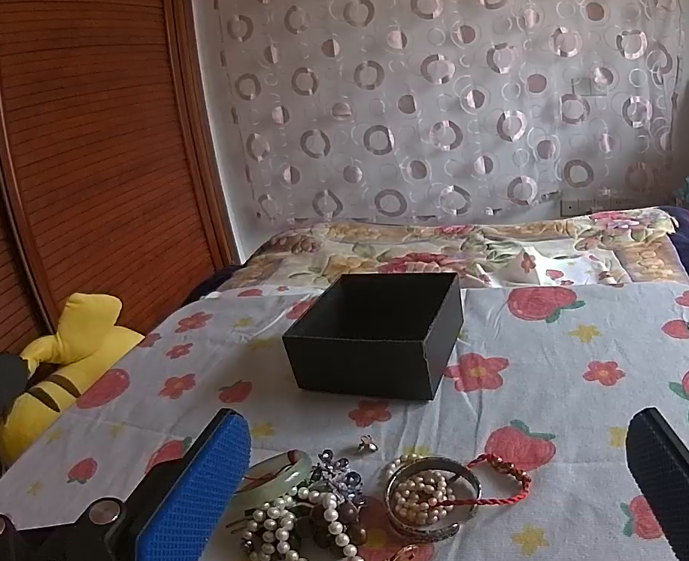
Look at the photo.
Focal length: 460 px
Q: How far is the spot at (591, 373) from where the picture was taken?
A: 33.4 centimetres.
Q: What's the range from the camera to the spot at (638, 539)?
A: 18.9 centimetres.
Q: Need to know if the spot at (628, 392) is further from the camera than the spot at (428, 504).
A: Yep.
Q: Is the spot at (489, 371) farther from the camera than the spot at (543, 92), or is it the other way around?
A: The spot at (543, 92).
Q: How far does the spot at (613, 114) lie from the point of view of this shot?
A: 176.2 centimetres.
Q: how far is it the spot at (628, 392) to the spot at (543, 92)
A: 193.1 centimetres.
